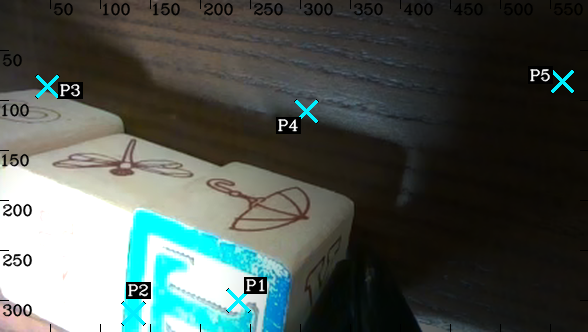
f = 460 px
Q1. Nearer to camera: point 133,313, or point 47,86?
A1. point 133,313

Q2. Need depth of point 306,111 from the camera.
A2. approximately 9.5 centimeters

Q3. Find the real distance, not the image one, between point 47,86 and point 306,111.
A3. approximately 7.3 centimeters

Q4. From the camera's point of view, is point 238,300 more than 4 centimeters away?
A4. yep

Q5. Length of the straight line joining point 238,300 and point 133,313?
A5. approximately 2.2 centimeters

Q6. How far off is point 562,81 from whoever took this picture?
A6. approximately 7.2 centimeters

